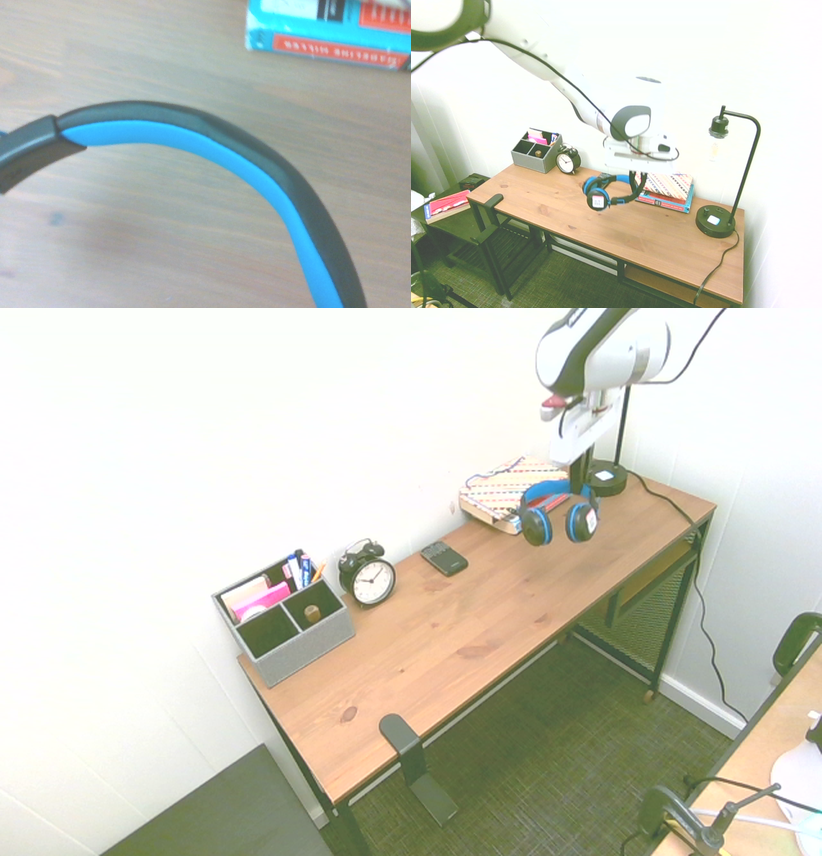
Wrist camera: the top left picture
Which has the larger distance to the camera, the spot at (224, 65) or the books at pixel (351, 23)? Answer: The spot at (224, 65)
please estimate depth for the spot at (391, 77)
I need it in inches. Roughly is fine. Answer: 10 in
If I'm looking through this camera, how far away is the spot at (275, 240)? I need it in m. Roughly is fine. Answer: 0.27 m
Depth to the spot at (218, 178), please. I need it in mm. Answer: 273 mm
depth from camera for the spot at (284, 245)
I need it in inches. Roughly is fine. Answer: 11 in
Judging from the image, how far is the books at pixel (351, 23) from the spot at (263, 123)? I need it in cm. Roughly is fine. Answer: 7 cm
